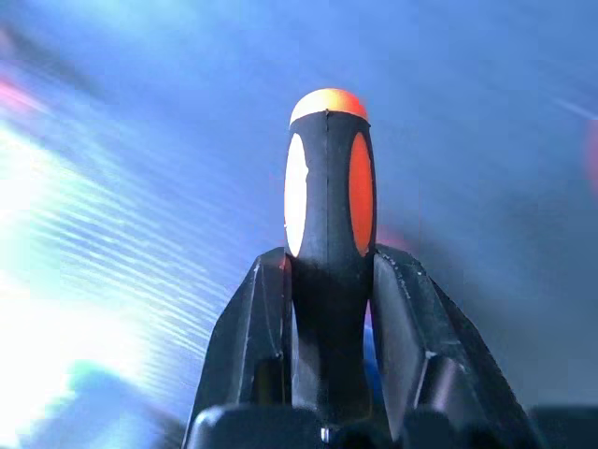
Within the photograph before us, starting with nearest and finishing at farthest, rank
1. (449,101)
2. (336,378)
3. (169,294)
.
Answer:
(336,378)
(449,101)
(169,294)

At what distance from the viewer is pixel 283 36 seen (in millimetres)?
194

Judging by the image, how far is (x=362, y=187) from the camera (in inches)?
3.54

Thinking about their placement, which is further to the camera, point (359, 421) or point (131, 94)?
point (131, 94)

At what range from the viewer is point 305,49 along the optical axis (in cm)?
19.2

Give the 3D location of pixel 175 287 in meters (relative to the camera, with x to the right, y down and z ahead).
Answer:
(-0.076, 0.038, 0.226)

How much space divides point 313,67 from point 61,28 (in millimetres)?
141

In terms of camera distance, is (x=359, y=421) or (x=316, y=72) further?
(x=316, y=72)

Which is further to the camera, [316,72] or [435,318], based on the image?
[316,72]

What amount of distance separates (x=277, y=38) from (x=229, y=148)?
6.4 centimetres

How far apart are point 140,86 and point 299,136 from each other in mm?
154

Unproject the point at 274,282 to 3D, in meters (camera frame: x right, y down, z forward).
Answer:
(-0.005, 0.012, 0.079)

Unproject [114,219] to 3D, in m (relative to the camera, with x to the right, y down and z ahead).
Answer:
(-0.111, -0.004, 0.220)

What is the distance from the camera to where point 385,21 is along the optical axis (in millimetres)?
180

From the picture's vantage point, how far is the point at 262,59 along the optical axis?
19.8cm

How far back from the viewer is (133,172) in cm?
21.3

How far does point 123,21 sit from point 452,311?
0.724ft

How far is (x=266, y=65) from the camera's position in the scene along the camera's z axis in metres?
0.199

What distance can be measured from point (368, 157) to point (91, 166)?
185mm

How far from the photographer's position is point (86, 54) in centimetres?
20.2

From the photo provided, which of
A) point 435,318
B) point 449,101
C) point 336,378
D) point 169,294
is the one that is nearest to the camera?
point 435,318

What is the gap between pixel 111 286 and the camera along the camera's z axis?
0.229 metres

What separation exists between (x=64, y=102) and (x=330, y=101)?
0.188m
